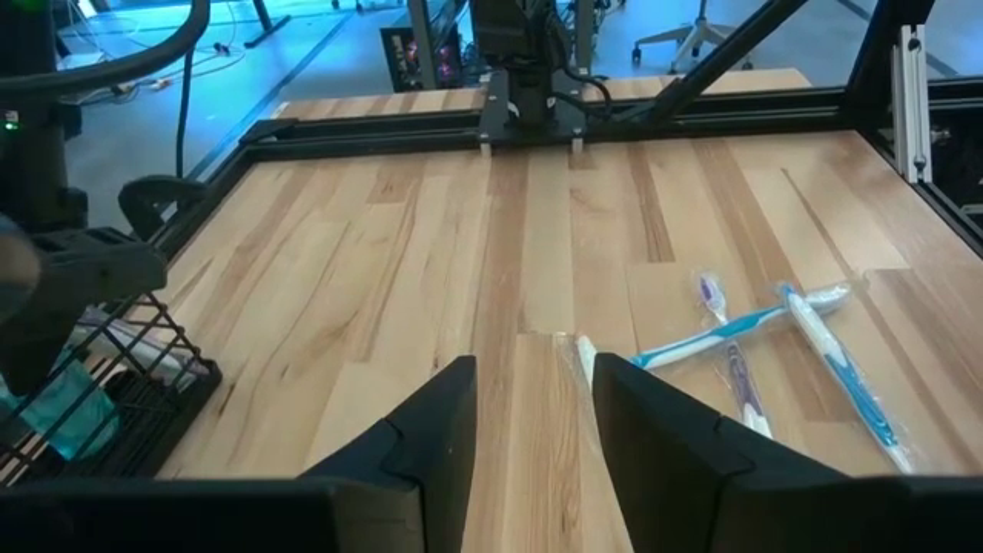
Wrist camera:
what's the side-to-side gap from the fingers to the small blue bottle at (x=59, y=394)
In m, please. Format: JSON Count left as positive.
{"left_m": 0.253}
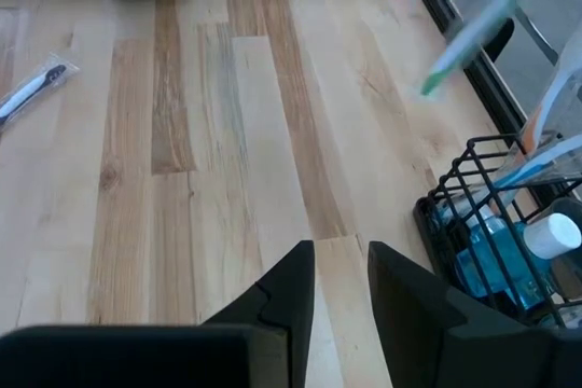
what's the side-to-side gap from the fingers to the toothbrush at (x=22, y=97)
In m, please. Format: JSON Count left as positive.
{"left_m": 0.285}
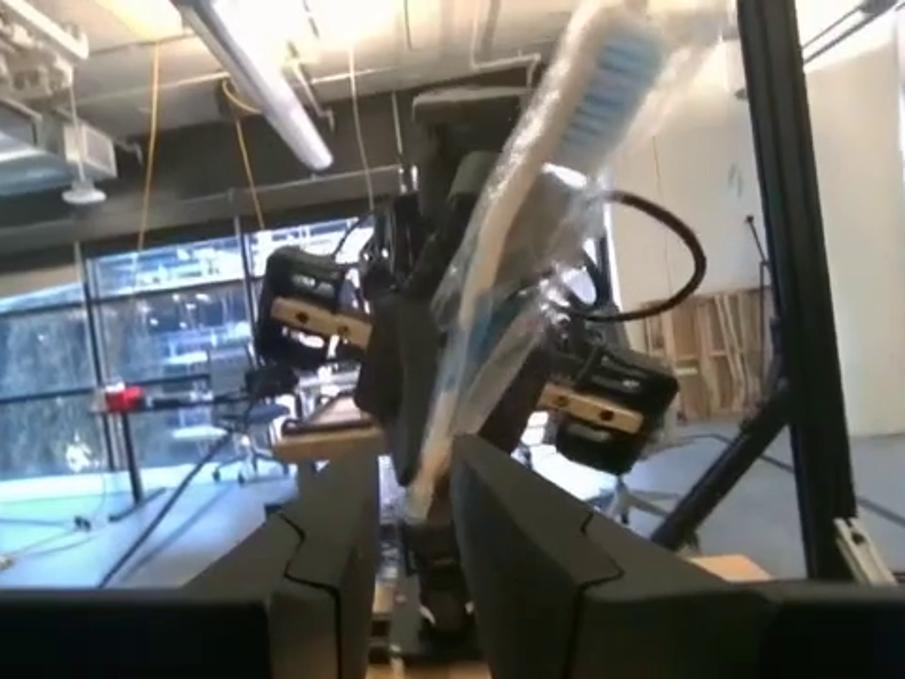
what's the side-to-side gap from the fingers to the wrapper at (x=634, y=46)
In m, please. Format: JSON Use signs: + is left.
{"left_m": -0.037}
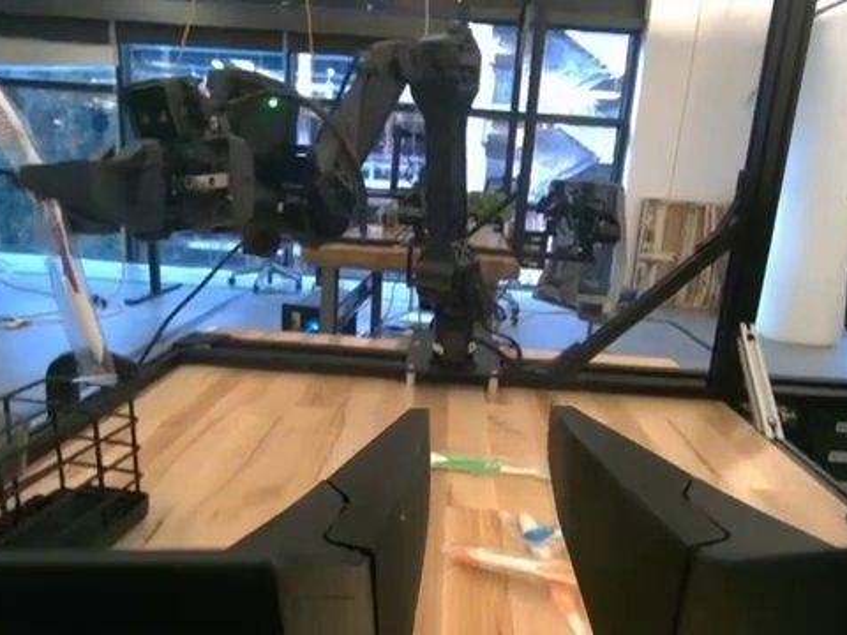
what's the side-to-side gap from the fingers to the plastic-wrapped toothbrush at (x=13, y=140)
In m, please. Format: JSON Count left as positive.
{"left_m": 0.261}
